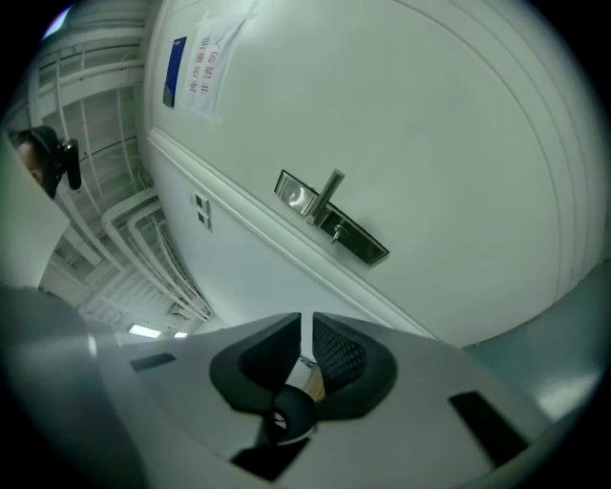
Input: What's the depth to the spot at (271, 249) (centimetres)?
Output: Depth: 49.8 centimetres.
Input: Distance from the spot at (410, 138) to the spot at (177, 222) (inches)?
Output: I get 50.5 inches.
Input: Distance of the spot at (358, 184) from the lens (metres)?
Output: Maybe 0.264 metres.
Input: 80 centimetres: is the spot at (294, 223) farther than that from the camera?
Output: no
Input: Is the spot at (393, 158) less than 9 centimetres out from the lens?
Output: no
